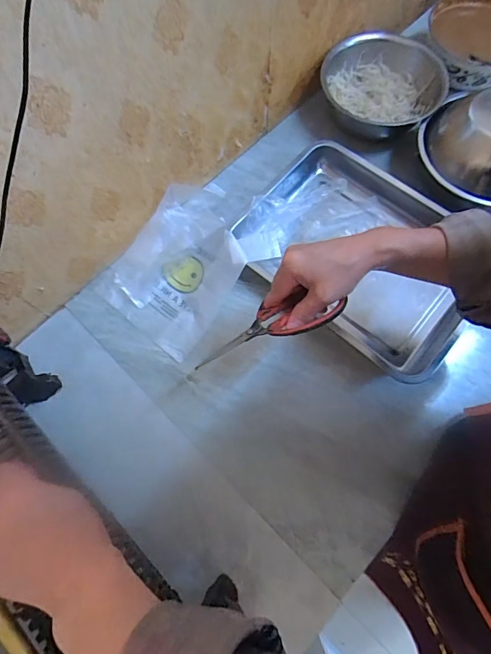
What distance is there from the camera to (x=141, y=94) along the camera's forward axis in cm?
51.4

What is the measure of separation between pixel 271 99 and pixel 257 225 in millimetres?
257

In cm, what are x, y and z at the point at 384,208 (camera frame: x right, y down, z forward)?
(24.4, -20.9, 70.6)

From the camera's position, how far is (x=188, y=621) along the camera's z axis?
26.1cm

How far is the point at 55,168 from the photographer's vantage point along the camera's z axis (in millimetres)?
494

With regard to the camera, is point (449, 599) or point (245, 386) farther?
point (245, 386)

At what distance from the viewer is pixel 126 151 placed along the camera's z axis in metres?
0.560

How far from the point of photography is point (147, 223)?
701 mm

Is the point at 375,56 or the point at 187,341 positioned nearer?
the point at 187,341

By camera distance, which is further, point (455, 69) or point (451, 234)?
point (455, 69)

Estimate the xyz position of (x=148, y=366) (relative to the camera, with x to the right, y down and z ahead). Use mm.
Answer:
(-157, 64, 651)

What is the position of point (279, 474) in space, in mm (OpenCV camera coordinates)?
(50, 217, 601)

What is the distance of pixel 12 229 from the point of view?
20.00 inches

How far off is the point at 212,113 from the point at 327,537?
26.30 inches

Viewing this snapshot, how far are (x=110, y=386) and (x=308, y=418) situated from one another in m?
0.315

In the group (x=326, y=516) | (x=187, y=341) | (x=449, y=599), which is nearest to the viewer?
(x=449, y=599)

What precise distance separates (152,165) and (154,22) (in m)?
0.194

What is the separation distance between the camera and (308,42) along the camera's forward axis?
710mm

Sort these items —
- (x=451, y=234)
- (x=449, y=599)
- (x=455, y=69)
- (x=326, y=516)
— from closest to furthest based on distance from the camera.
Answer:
(x=451, y=234), (x=449, y=599), (x=326, y=516), (x=455, y=69)

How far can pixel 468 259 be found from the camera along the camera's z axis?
0.422 metres

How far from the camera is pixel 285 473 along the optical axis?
0.601 meters

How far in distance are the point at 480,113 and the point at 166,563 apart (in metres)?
0.831

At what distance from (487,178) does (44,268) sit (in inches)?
27.89
